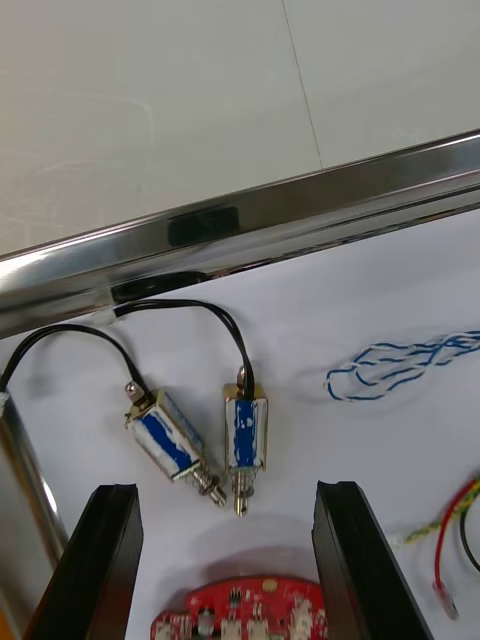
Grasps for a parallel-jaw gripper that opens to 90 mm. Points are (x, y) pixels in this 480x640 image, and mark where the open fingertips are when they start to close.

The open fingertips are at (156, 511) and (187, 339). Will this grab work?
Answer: Yes

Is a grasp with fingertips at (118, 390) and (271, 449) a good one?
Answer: No

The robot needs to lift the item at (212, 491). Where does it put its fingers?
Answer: [[152, 485], [243, 353]]

